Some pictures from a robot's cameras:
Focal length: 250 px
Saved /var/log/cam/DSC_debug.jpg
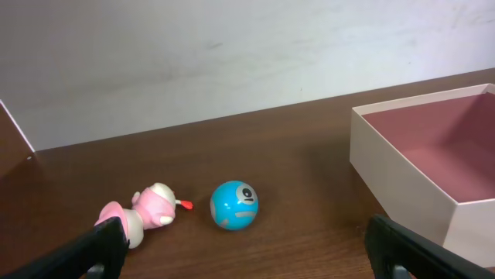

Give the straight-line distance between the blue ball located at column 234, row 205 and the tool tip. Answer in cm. 19.6 centimetres
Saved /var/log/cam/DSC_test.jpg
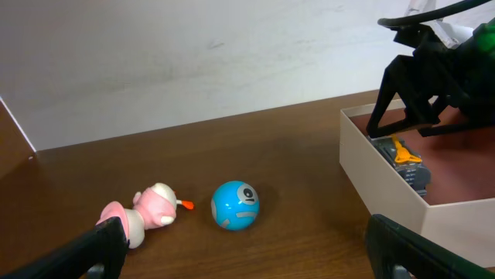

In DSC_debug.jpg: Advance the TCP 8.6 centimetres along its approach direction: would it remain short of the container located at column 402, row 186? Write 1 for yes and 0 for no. 1
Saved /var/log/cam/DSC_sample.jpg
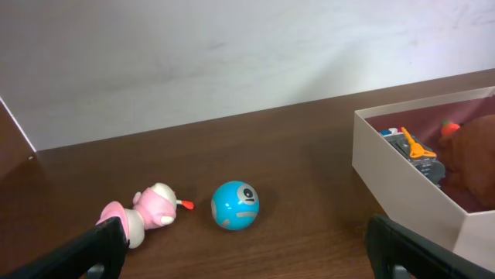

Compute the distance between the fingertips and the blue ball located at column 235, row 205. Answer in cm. 19.6 centimetres
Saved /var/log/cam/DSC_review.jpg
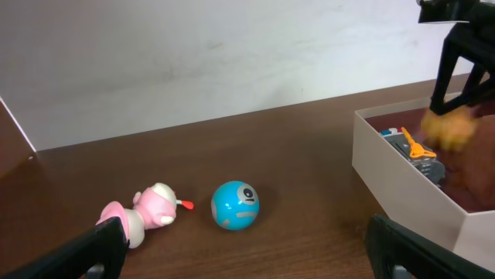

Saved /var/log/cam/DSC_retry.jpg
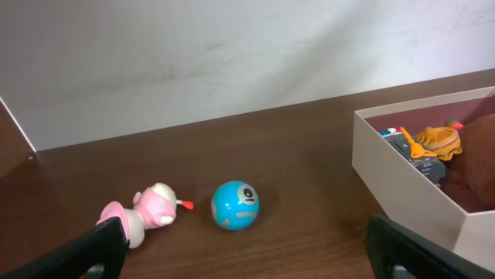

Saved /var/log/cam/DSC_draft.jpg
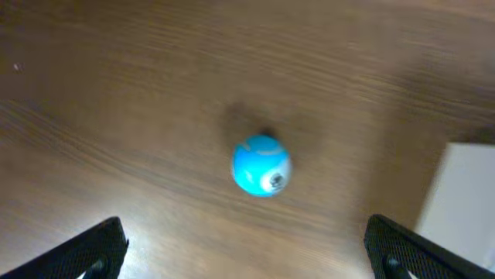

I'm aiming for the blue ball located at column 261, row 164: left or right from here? right
